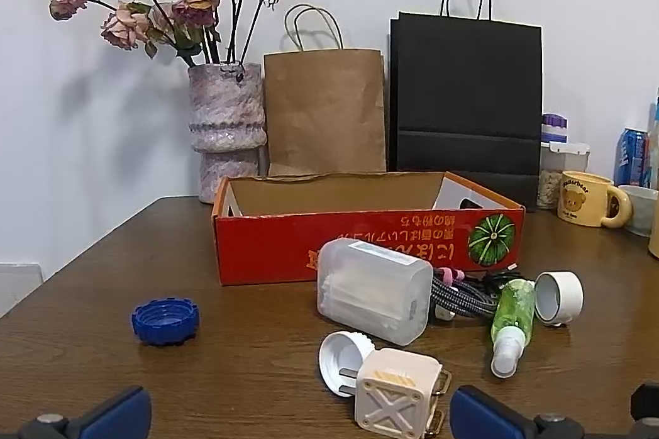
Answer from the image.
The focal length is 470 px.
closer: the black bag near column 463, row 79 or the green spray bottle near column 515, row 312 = the green spray bottle
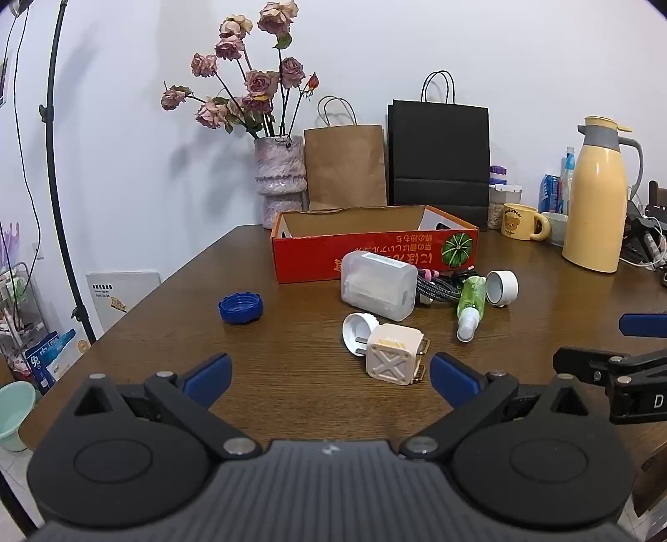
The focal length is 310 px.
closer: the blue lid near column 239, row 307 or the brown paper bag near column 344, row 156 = the blue lid
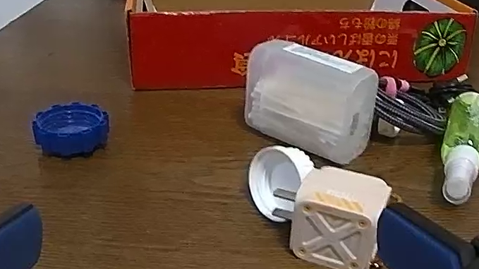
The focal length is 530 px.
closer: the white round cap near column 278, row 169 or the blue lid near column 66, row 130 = the white round cap
